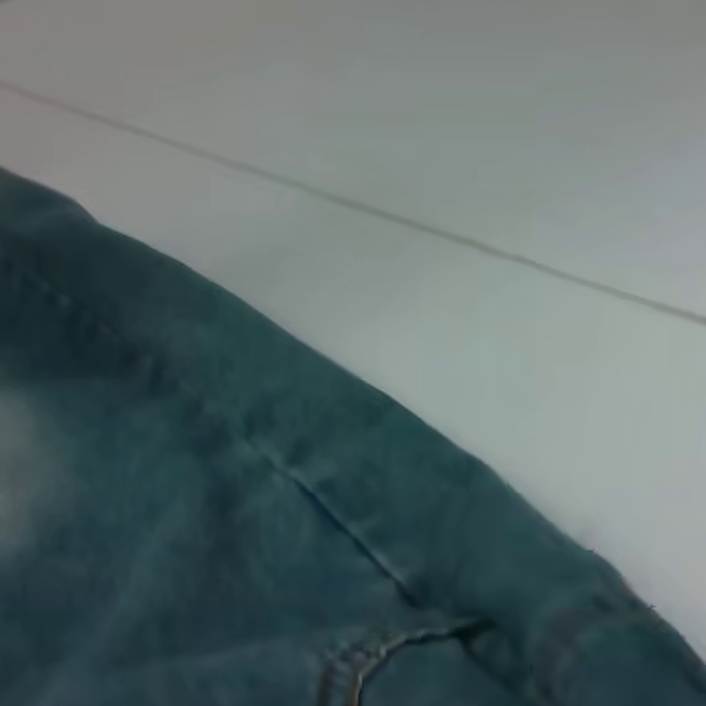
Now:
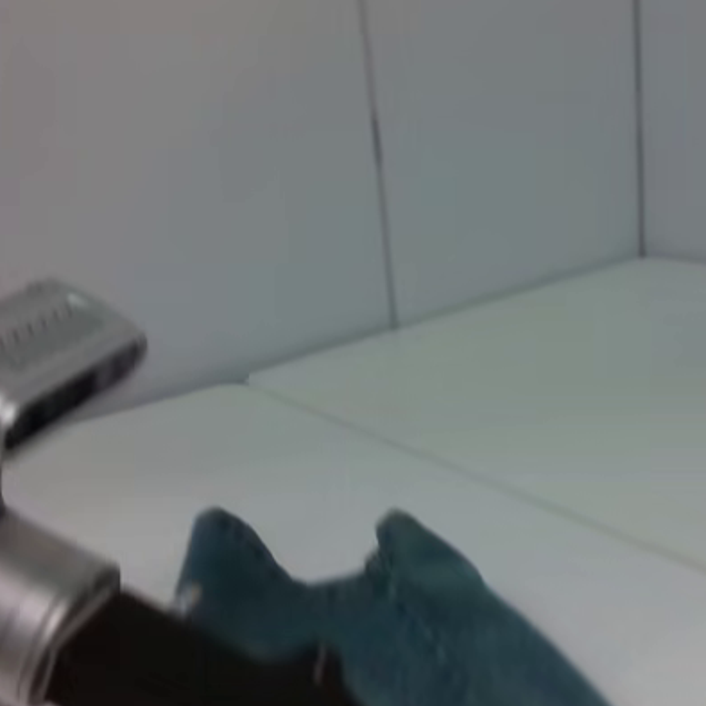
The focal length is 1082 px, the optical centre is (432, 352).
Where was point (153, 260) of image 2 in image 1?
out of view
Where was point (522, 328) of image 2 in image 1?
out of view
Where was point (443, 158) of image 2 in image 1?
out of view
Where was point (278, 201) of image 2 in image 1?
out of view
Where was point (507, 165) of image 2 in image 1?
out of view
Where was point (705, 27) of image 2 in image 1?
out of view
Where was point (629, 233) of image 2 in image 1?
out of view
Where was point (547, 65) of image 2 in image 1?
out of view
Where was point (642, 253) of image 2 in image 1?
out of view
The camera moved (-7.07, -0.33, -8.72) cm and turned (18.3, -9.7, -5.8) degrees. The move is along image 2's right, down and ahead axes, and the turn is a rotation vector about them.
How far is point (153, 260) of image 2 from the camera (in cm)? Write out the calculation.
In image 1: out of view, so can't triangulate
Depth by eye ≈ 93.2 cm
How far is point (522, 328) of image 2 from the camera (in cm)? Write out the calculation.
In image 1: out of view, so can't triangulate
Depth by eye ≈ 108.4 cm
